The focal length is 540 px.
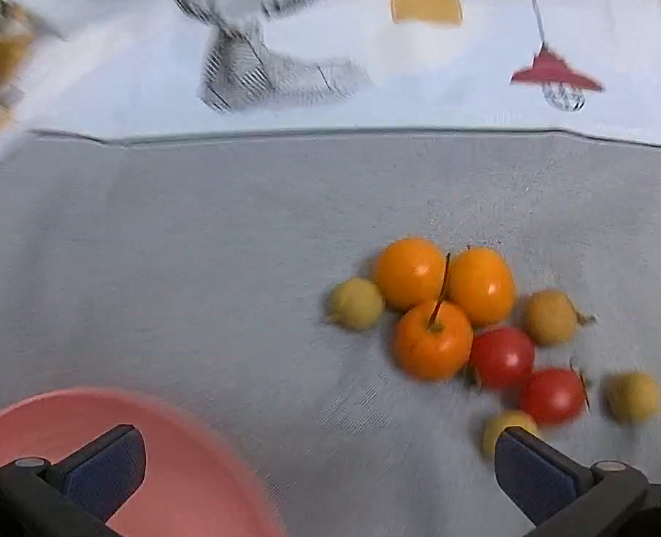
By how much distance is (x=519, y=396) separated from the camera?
0.244 meters

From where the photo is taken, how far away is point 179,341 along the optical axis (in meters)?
0.276

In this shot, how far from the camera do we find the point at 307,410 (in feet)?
0.837

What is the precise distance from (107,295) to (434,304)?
18.2cm

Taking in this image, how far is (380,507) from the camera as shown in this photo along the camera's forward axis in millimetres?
225

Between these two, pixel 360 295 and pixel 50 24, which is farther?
pixel 50 24

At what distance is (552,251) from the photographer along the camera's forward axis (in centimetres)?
29.7

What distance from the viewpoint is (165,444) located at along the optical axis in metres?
0.225

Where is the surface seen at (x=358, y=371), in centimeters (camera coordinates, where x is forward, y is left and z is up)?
(26.5, -1.4, -5.1)

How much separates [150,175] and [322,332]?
162 millimetres

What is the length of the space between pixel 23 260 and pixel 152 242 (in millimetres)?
87

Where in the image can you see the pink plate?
(194, 469)

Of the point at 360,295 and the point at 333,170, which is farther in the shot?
the point at 333,170

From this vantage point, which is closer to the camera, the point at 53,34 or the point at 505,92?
the point at 505,92

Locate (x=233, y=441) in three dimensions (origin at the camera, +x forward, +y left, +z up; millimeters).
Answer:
(246, 47, -83)

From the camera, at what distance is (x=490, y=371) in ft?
0.814

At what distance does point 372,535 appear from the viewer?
0.714ft

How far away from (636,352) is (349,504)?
0.175m
